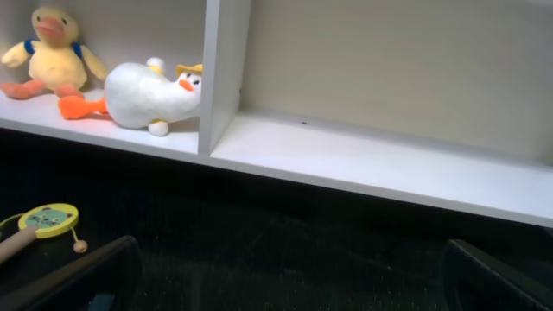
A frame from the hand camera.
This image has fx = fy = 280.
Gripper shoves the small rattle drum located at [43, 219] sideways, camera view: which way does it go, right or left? left
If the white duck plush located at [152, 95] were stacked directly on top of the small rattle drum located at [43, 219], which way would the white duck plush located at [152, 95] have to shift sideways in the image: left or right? left
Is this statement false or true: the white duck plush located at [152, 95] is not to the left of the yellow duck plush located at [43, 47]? true
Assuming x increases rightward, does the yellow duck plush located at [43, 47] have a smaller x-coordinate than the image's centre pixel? yes
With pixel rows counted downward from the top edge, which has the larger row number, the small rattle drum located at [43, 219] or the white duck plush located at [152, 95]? the small rattle drum
